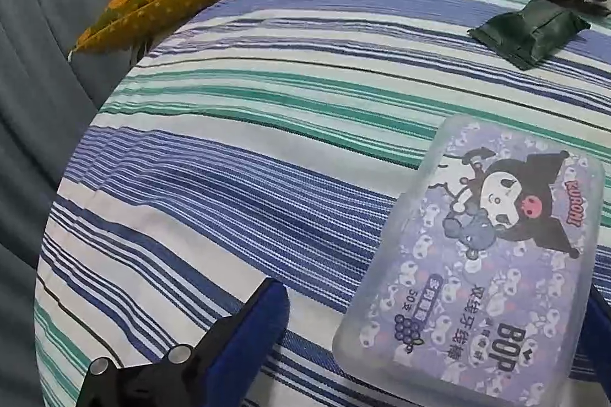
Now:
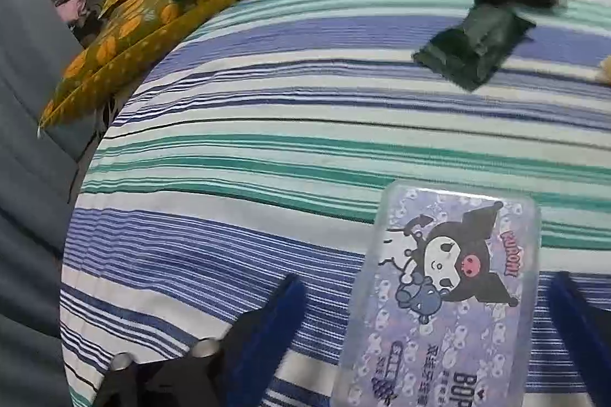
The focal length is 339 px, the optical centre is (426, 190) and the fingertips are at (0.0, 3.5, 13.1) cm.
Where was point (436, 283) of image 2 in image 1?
[492, 217]
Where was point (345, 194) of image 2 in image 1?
[386, 137]
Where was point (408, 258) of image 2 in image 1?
[463, 186]
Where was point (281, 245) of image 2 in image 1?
[304, 177]
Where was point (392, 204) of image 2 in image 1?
[452, 133]
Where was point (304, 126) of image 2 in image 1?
[351, 74]
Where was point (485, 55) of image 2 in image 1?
[541, 41]
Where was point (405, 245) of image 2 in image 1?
[461, 173]
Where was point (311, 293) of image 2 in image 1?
[330, 228]
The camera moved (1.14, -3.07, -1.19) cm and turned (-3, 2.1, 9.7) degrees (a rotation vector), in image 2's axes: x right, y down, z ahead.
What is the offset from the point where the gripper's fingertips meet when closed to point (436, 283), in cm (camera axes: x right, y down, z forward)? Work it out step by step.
Same point in image 1: (492, 217)
Lens distortion: small
Corrected for the turn = (492, 217) rotated by (3, -2.1, -9.7) degrees = (481, 189)
Shift in y = 189 - 283 = -94 px
Pixels from centre = 189 - 190 = -1 px
Depth = (focal length * move down - pixels from centre * move ahead) / shift = (339 * (-3.07) - (-1) * (-1.19)) / (-94) = (-1040.73 - 1.19) / (-94) = -1041.92 / (-94) = 11.1 cm
Right of the camera = (x - centre x) * depth / focal length = (436 - 426) * 11.1 / 339 = 0.3 cm
Down from the camera = (y - centre y) * depth / focal length = (283 - 190) * 11.1 / 339 = 3.0 cm
Offset = (right, down, depth) - fingertips = (0.3, 3.0, 11.1) - (0.0, 3.5, 13.1) = (0.3, -0.5, -2.0) cm
If I closed now, would that point be between the fingertips? yes
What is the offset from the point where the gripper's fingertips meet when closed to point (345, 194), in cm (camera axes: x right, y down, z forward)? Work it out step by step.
Same point in image 1: (386, 137)
Lens distortion: small
Corrected for the turn = (386, 137) rotated by (3, -2.1, -9.7) degrees = (363, 127)
Shift in y = 127 - 194 = -67 px
Pixels from centre = 127 - 190 = -63 px
Depth = (focal length * move down - pixels from centre * move ahead) / shift = (339 * (-3.07) - (-63) * (-1.19)) / (-67) = (-1040.73 - 74.97) / (-67) = -1115.7 / (-67) = 16.7 cm
Right of the camera = (x - centre x) * depth / focal length = (345 - 426) * 16.7 / 339 = -4.0 cm
Down from the camera = (y - centre y) * depth / focal length = (194 - 190) * 16.7 / 339 = 0.2 cm
Offset = (right, down, depth) - fingertips = (-4.0, 0.2, 16.7) - (0.0, 3.5, 13.1) = (-4.0, -3.3, 3.6) cm
If I closed now, would that point be between the fingertips? no
